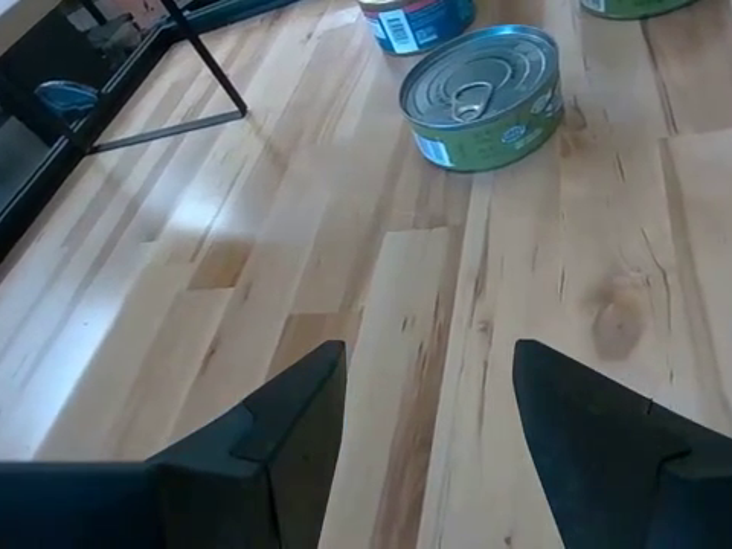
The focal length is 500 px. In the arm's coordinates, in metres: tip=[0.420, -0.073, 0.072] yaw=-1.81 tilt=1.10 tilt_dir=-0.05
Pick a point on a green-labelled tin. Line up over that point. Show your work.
Green-labelled tin: pixel (484, 93)
Going straight down, the gripper lands at: (508, 482)
Error right in the image ≈ 0.024 m (as if seen from straight overhead; perspective puts the point's pixel left of the landing spot)
Error up in the image ≈ 0.178 m
Image right, in the arm's axes = (cos(yaw), sin(yaw)) = (cos(-1.81), sin(-1.81)) = (-0.237, -0.972)
Image up, in the arm's axes = (-sin(yaw), cos(yaw)) = (0.972, -0.237)
Move = error right × image right + error up × image up = 0.024 × (-0.237, -0.972) + 0.178 × (0.972, -0.237) = (0.167, -0.066) m
Target = tip + move = (0.420, -0.073) + (0.167, -0.066) = (0.587, -0.139) m
Length of the move = √(0.167² + (-0.066)²) = 0.180 m
Lined up to begin with (within 0.02 m)? 0.180 ≥ 0.02, so no
